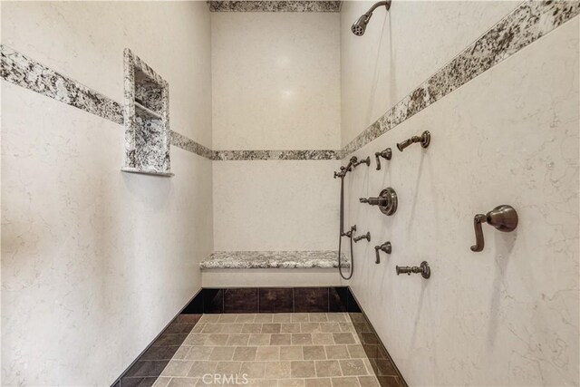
closer to viewer the shower hose at (343, 235) vs the point at (511, 107)	the point at (511, 107)
line length the point at (252, 214) to the shower hose at (343, 235)	81 cm
closer one (the point at (215, 304), the point at (537, 293))	the point at (537, 293)
range to the marble bench seat at (272, 268)	219 cm
